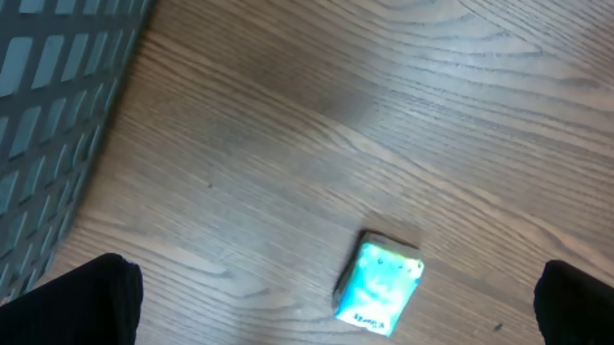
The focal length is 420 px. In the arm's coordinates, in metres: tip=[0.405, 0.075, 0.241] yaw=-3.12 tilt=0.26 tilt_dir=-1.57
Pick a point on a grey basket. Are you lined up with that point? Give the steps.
Grey basket: pixel (8, 52)
Where the gripper would land: (332, 112)
Offset right in the picture ≈ -0.125 m
Offset up in the picture ≈ 0.048 m
Picture right, in the arm's axes = (cos(yaw), sin(yaw)) = (cos(-3.12), sin(-3.12)) = (-1.000, -0.022)
Picture up, in the arm's axes = (-sin(yaw), cos(yaw)) = (0.022, -1.000)
Move = offset right × picture right + offset up × picture up = -0.125 × (-1.000, -0.022) + 0.048 × (0.022, -1.000) = (0.126, -0.045) m
Goal = tip + move = (0.405, 0.075) + (0.126, -0.045) = (0.531, 0.030) m
Distance to move = √(0.126² + (-0.045)²) = 0.134 m
Lined up (within 0.02 m)? 0.134 ≥ 0.02, so no
